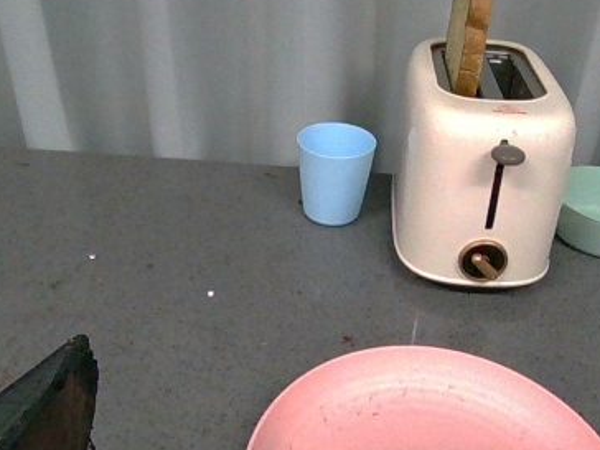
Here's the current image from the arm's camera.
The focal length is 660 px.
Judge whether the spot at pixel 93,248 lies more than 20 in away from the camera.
yep
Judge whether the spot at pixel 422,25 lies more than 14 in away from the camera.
yep
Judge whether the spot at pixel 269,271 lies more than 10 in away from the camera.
yep
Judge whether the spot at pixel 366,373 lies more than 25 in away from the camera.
nope
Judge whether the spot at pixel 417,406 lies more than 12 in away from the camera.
yep
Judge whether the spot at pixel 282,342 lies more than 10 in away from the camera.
yep
